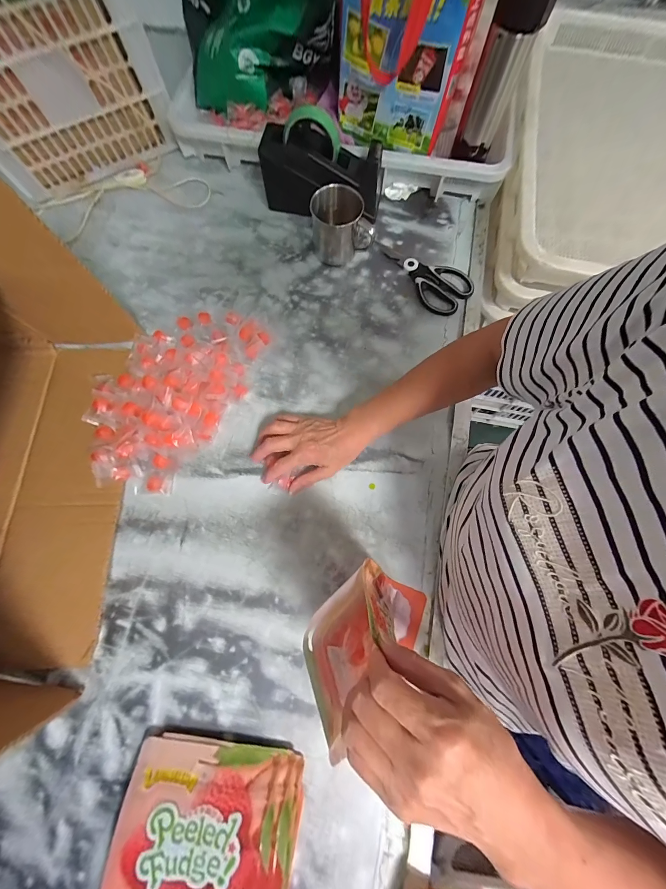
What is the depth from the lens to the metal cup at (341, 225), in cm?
50.7
